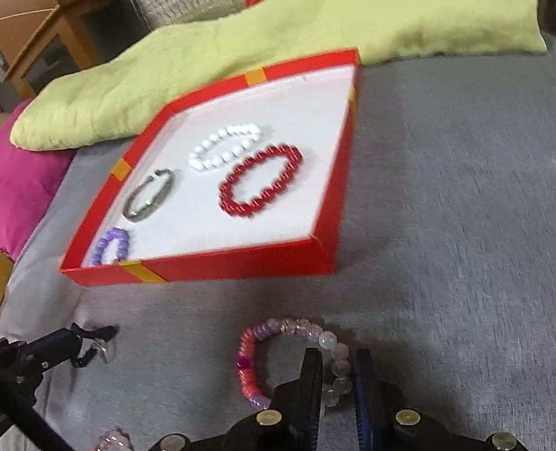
Input: i need the depth for pixel x=252, y=155
Output: ~0.237 metres
Input: If you stretched a string from pixel x=252, y=350 straight to pixel x=261, y=267, how long would it be?
Output: ~0.043 metres
Input: Estimate how far from the lens pixel x=252, y=350 is.
Output: ~0.143 metres
Input: Compare the depth of pixel x=312, y=52 and pixel x=261, y=267; which is closer to the camera?
Output: pixel x=261, y=267
Input: Estimate how far from the lens pixel x=334, y=396 is.
Output: ~0.113 metres
